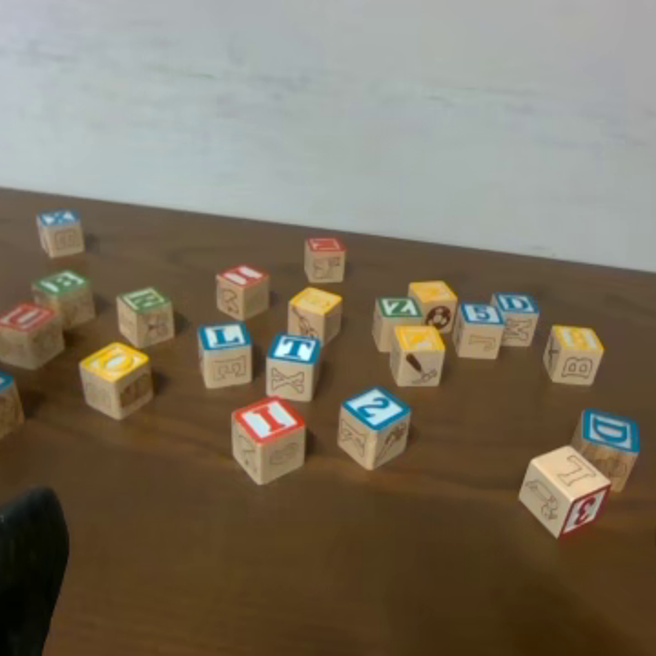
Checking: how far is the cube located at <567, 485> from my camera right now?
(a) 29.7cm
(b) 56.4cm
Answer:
a
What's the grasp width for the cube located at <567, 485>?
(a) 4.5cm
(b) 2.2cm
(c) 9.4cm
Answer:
a
